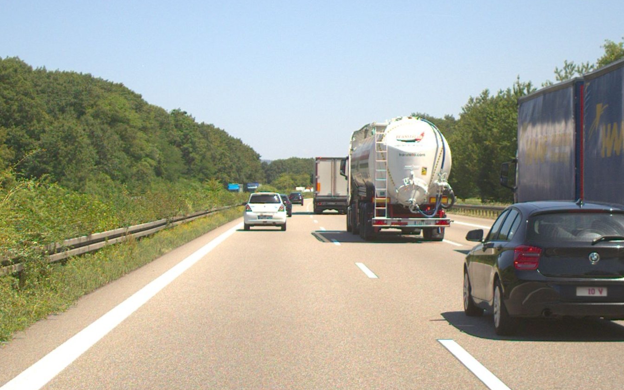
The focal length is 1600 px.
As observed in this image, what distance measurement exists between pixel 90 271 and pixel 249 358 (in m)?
11.0

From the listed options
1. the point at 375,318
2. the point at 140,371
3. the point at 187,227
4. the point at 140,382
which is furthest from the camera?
the point at 187,227

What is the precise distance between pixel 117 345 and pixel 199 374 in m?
2.54

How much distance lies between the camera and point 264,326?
18.0 meters

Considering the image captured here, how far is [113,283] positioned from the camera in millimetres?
25374

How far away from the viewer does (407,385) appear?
1279 centimetres

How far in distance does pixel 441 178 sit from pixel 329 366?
109 feet

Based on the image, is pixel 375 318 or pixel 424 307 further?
pixel 424 307

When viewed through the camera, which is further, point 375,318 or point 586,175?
point 586,175

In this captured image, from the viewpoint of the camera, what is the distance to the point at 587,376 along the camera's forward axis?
13.4 metres

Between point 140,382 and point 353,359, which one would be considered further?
point 353,359

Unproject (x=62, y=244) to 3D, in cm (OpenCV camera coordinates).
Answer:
(-361, 71, 2311)

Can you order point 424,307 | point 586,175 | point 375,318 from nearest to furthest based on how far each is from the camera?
point 375,318 < point 424,307 < point 586,175

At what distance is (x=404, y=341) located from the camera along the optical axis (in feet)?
53.3

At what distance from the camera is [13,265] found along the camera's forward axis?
17788 mm

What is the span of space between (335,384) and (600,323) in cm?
351

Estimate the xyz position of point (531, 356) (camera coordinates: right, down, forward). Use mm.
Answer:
(2060, 1503, 15004)

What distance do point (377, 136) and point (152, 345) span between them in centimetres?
4086

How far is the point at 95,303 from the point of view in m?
21.0

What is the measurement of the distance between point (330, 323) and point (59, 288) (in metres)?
5.00

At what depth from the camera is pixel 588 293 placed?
49.6 ft

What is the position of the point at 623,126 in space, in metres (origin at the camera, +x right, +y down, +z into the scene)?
(6.00, -1.32, 30.81)

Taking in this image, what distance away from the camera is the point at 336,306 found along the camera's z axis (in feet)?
69.5
